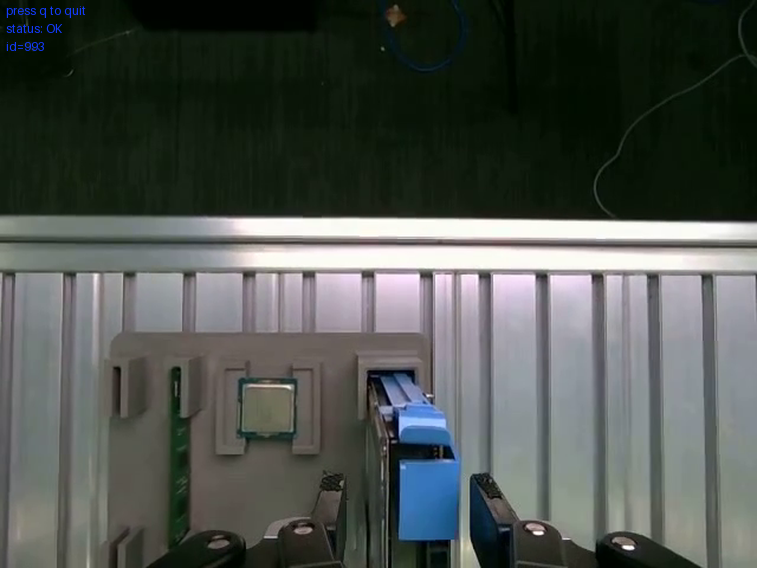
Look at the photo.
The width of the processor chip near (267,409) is 35 mm.
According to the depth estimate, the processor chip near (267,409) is 287 mm from the camera.
